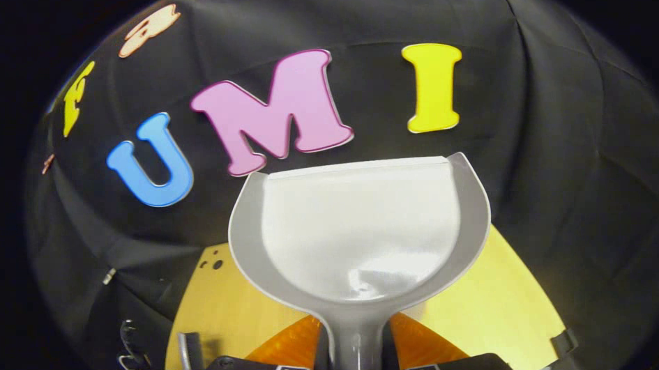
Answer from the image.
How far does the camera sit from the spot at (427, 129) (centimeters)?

Approximately 36.9 cm.

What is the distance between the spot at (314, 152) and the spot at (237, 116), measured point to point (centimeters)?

Approximately 14.9 cm.

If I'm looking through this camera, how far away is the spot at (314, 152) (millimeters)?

Approximately 381 mm.

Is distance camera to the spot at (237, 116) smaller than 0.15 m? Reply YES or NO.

NO.

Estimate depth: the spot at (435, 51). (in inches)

Approximately 10.7 in.

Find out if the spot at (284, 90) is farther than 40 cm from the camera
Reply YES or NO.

NO.

